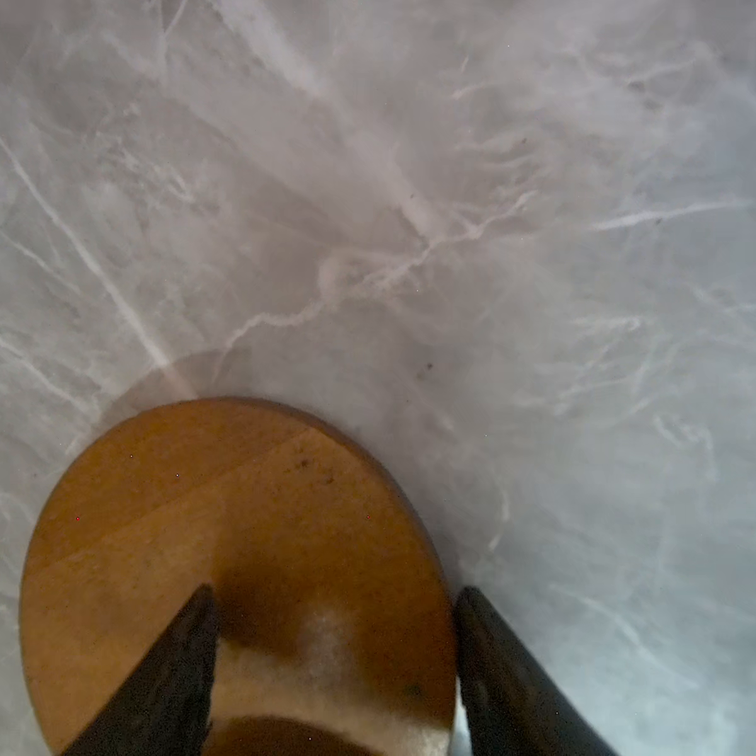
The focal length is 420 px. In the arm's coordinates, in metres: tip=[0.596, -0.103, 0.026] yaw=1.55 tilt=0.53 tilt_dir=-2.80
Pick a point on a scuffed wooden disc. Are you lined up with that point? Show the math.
Scuffed wooden disc: at (220, 492)
Where the gripper would land: (334, 615)
Offset right in the image ≈ -0.025 m
Offset up in the image ≈ 0.025 m
Image right, in the arm's axes = (cos(yaw), sin(yaw)) = (cos(1.55), sin(1.55)) = (0.021, 1.000)
Image up, in the arm's axes = (-sin(yaw), cos(yaw)) = (-1.000, 0.021)
Move = offset right · image right + offset up · image up = -0.025 · (0.021, 1.000) + 0.025 · (-1.000, 0.021) = (-0.026, -0.024) m
New position = tip + move = (0.596, -0.103) + (-0.026, -0.024) = (0.570, -0.127) m
Length of the move = √((-0.026)² + (-0.024)²) = 0.035 m
Lined up (within 0.02 m)? 0.035 ≥ 0.02, so no
